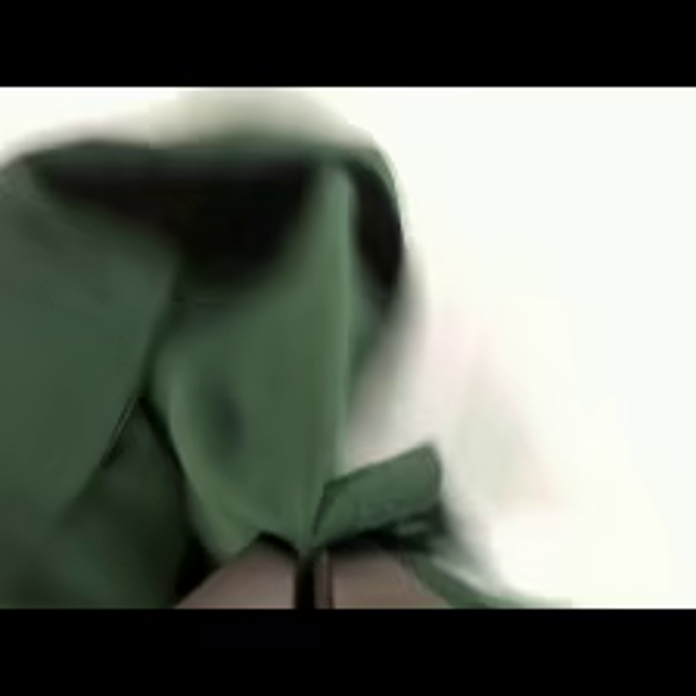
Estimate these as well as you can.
From the camera, how far is the spot at pixel <349, 557>, in centimeters? -> ~15.6 cm.
Estimate how far from the lens the spot at pixel <486, 219> is. (Unit: centimeters) -> ~37.0 cm.
Could you check if the spot at pixel <539, 321> is closer to the camera than 51 cm? Yes or no? -> Yes.
Find the depth of the spot at pixel <582, 560>. (Unit: centimeters) -> ~37.3 cm.
Need the closer of the spot at pixel <414, 380> and the spot at pixel <607, 228> to the camera. -> The spot at pixel <607, 228>.
what depth is the spot at pixel <520, 464> at
(Unit: centimeters) -> ~38.3 cm.
what's the real distance the spot at pixel <582, 560> to the spot at pixel <349, 557>
(Unit: centimeters) -> ~26.1 cm.
If you measured straight from the spot at pixel <607, 228> to the spot at pixel <520, 464> with a ruler, what would you get, in centimeters? -> ~12.8 cm.
